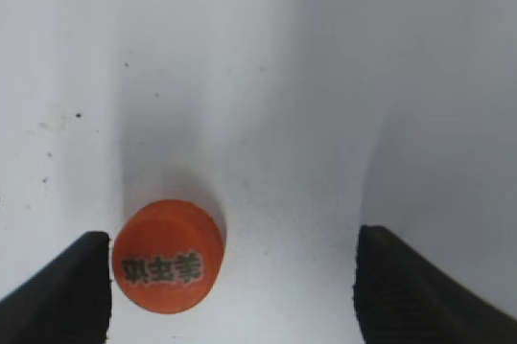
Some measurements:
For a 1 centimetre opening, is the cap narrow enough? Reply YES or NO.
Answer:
NO
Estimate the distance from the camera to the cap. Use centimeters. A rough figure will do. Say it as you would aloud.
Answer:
twelve centimetres
